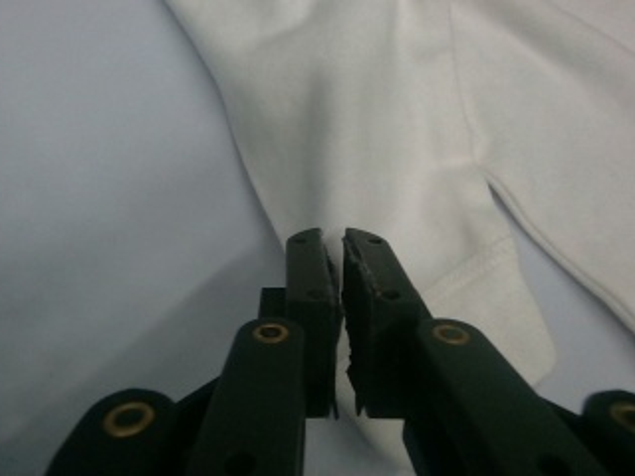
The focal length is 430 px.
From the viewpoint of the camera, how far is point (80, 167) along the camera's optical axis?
0.133 m

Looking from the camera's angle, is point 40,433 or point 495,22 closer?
point 40,433

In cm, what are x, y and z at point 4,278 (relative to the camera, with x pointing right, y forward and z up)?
(-8.9, 11.8, -1.2)

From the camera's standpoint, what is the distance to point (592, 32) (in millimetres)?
184

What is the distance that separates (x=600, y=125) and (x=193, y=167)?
150 millimetres

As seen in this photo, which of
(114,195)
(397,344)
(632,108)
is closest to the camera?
(397,344)

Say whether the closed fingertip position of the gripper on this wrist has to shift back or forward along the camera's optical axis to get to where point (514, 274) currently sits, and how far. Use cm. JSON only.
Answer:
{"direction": "forward", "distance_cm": 2.1}

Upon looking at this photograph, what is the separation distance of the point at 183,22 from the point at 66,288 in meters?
0.102

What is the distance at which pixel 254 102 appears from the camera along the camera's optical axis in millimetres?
136

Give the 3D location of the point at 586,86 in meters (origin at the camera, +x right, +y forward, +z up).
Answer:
(0.104, 0.171, 0.059)

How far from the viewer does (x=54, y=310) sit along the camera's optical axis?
0.384 feet

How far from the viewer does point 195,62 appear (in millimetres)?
153

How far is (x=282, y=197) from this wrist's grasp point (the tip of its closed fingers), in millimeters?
27

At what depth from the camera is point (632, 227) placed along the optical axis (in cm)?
15.5

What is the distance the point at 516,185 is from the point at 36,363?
16.0cm

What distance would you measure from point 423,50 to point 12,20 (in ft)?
0.487

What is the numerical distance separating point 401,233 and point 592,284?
70 millimetres

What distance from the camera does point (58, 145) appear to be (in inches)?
5.28

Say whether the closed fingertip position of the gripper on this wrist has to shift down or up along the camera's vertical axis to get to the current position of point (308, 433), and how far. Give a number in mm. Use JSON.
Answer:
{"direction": "down", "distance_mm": 45}

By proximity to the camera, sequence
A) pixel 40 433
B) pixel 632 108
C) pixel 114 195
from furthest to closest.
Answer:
pixel 632 108
pixel 114 195
pixel 40 433

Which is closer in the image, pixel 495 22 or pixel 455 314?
pixel 455 314

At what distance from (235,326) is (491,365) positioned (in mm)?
77

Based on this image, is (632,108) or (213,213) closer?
(213,213)

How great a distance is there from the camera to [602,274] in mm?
147

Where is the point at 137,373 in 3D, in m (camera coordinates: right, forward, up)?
(-0.049, 0.115, -0.037)

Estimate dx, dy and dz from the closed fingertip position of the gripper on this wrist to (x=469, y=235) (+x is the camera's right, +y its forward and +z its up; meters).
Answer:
(0.042, 0.019, 0.009)

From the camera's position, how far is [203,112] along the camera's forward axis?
14.6 centimetres
